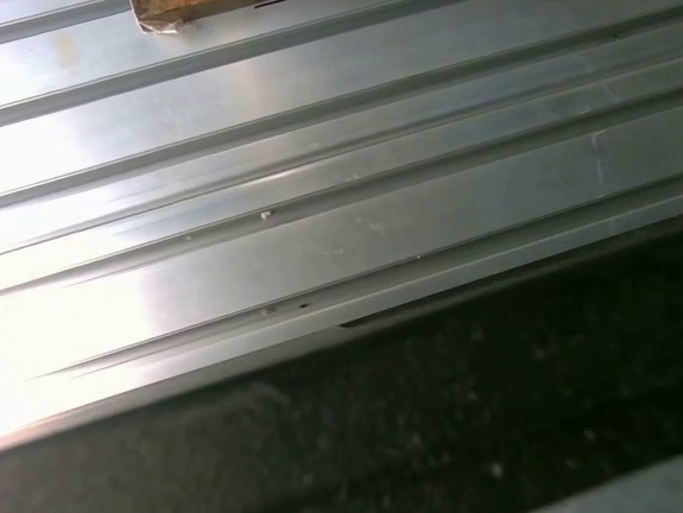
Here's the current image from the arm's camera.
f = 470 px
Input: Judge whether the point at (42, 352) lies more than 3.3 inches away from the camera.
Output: yes
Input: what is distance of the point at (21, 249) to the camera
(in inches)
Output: 8.0 inches
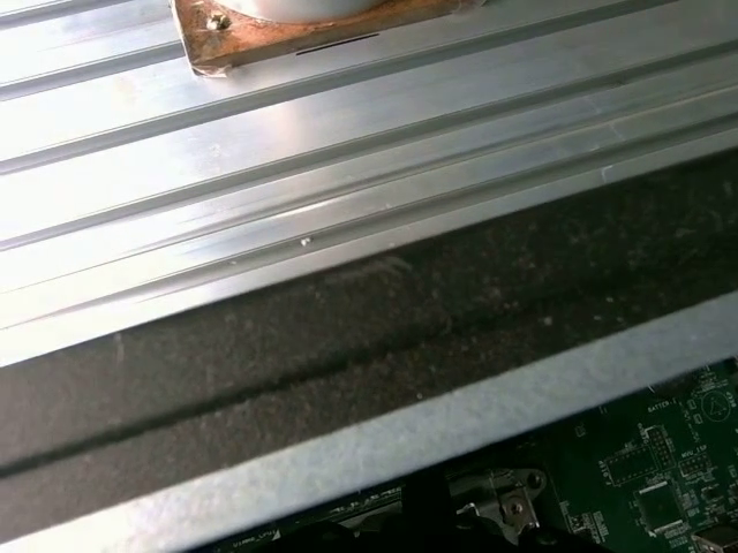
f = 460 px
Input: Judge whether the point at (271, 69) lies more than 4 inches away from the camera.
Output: yes
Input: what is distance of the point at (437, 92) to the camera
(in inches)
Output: 9.2 inches
